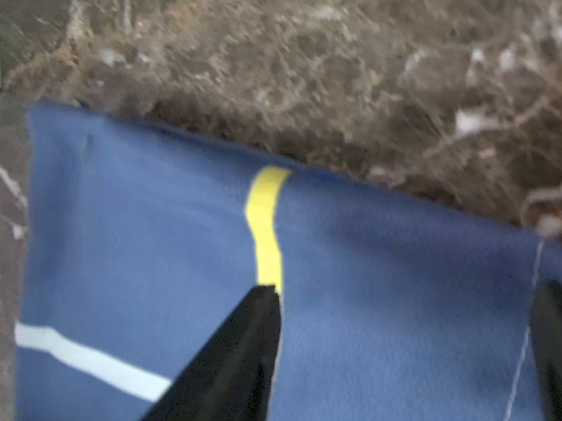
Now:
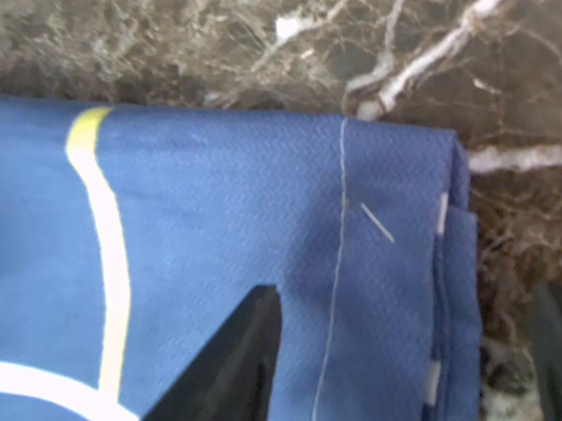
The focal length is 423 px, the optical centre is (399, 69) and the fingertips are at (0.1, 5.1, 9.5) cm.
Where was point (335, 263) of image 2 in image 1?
[513, 376]
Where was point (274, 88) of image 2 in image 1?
[447, 179]
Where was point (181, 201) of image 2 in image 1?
[349, 280]
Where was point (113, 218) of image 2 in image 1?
[275, 278]
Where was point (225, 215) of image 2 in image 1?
[395, 305]
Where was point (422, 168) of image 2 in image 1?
out of view
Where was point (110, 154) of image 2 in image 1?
[289, 224]
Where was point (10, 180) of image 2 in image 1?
[175, 218]
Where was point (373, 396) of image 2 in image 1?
out of view
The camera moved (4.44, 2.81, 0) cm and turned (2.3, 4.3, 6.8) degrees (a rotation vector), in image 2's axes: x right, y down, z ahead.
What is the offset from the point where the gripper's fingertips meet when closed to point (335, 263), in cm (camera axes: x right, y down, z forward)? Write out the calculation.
In image 1: (513, 376)
Lens distortion: small
With the camera's turn undone = (513, 376) rotated by (-2.3, -4.3, -6.8) degrees = (519, 382)
Disparity in x = 519 - 335 = 184 px
Pixels from centre = 519 - 399 = 120 px
Depth = (focal length × move right - pixels from centre × move ahead) / disparity = (423 × 4.44 - 120 × 0) / 184 = (1878.12 - 0) / 184 = 1878.12 / 184 = 10.2 cm
Right of the camera ≈ -1.5 cm
Down from the camera ≈ 4.4 cm
Offset = (right, down, depth) - fingertips = (-1.5, 4.4, 10.2) - (0.1, 5.1, 9.5) = (-1.6, -0.7, 0.7) cm
Between the fingers? maybe
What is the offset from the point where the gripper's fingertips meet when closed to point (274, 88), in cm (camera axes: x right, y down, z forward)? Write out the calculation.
In image 1: (447, 179)
Lens distortion: small
With the camera's turn undone = (447, 179) rotated by (-2.3, -4.3, -6.8) degrees = (429, 192)
Disparity in x = 429 - 274 = 155 px
Pixels from centre = 429 - 399 = 30 px
Depth = (focal length × move right - pixels from centre × move ahead) / disparity = (423 × 4.44 - 30 × 0) / 155 = (1878.12 - 0) / 155 = 1878.12 / 155 = 12.1 cm
Right of the camera = (x - centre x) × depth / focal length = (274 - 399) × 12.1 / 423 = -3.6 cm
Down from the camera = (y - centre y) × depth / focal length = (88 - 69) × 12.1 / 423 = 0.5 cm
Offset = (right, down, depth) - fingertips = (-3.6, 0.5, 12.1) - (0.1, 5.1, 9.5) = (-3.7, -4.6, 2.6) cm
Between the fingers? no
